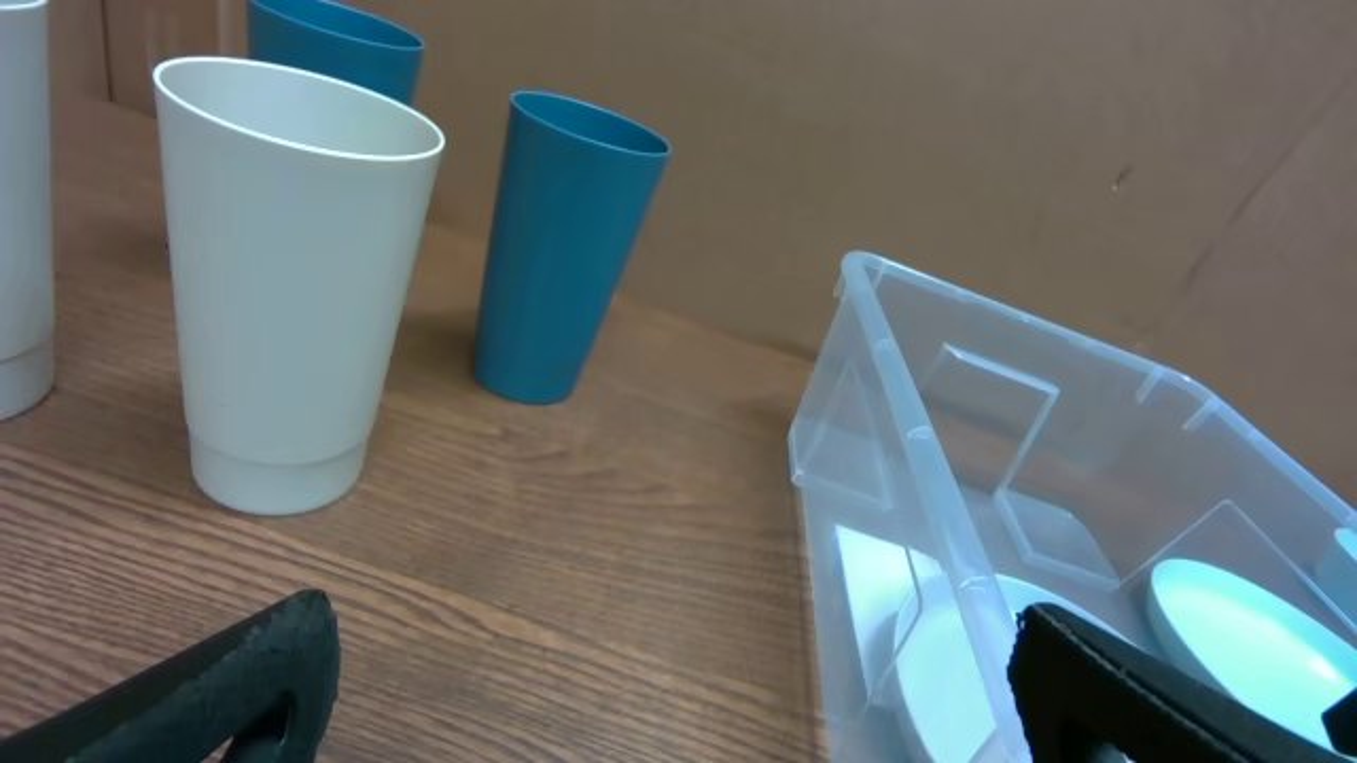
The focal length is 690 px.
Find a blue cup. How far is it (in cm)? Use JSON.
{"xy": [582, 168], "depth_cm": 34.0}
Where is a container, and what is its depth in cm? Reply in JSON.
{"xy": [1020, 465], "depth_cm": 51.1}
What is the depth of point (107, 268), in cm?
39.4
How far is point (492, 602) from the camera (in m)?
0.29
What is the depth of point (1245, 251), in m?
0.55
